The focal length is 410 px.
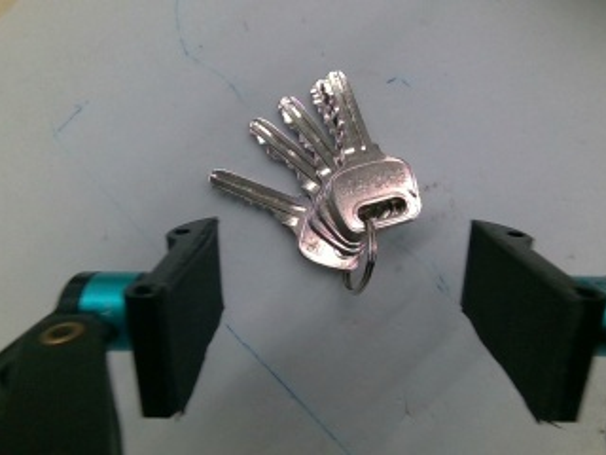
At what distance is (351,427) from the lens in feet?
0.378

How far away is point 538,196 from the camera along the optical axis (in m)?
0.120

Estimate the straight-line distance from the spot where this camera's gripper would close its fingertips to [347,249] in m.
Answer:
0.006

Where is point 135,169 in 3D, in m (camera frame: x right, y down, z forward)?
(-0.053, -0.018, 0.130)

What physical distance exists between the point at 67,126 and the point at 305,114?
78 millimetres

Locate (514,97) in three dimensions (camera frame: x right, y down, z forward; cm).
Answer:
(6.4, -3.9, 12.4)

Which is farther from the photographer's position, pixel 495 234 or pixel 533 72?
pixel 533 72

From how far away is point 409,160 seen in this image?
0.124m

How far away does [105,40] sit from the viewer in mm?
136

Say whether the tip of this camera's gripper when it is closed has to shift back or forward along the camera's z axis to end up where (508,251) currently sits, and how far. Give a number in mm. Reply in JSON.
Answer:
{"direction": "back", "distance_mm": 36}

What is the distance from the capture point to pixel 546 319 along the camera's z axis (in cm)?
6.6

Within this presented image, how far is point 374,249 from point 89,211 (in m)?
0.089

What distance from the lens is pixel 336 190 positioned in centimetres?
11.8

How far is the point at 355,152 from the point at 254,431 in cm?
8.5

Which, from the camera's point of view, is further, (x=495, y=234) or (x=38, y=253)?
(x=38, y=253)

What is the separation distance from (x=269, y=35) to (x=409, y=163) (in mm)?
61

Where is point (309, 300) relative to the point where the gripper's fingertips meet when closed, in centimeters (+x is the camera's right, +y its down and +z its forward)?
(-0.8, 1.4, 0.7)

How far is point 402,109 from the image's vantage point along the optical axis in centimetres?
12.6

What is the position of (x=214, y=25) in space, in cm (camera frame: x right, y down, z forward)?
(-2.9, -6.6, 13.4)

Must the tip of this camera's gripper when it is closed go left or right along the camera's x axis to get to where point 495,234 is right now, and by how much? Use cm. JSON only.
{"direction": "right", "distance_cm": 3.0}

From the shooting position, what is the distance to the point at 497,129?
0.123 meters

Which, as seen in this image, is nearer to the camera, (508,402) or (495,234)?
(495,234)

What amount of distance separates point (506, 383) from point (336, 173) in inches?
2.99

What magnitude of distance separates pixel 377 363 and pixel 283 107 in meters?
0.081

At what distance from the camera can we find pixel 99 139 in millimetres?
132
